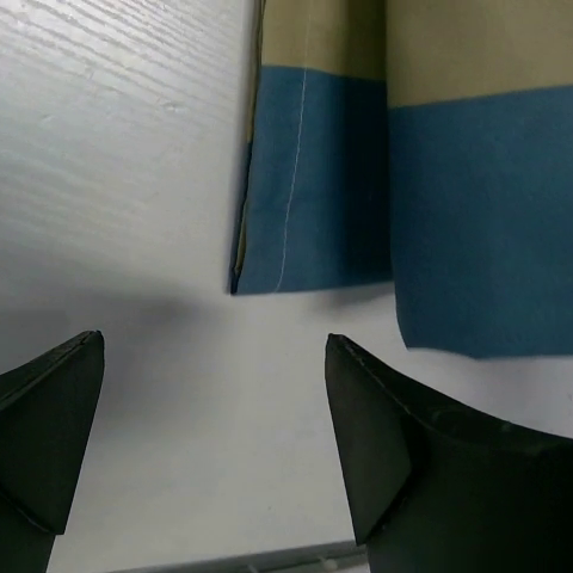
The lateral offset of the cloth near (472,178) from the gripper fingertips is 0.09 m to the right.
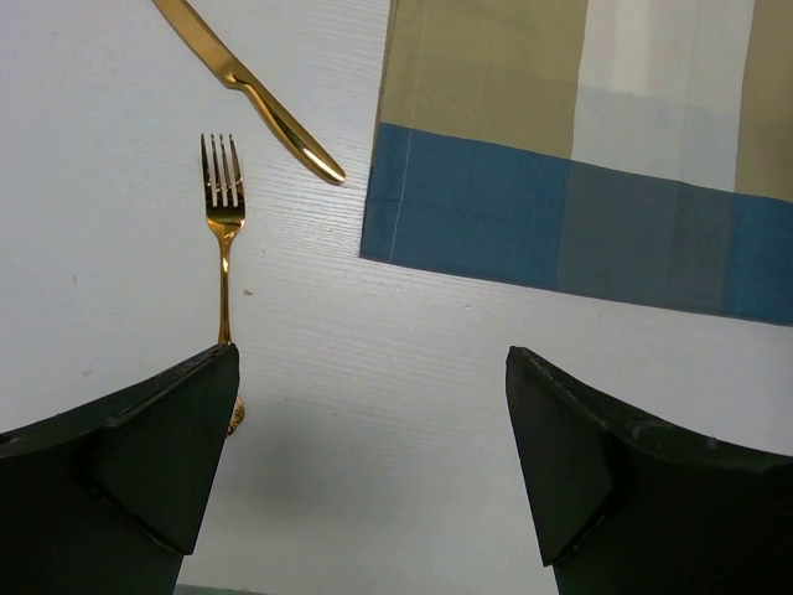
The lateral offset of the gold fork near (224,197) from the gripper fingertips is 0.11 m to the left.
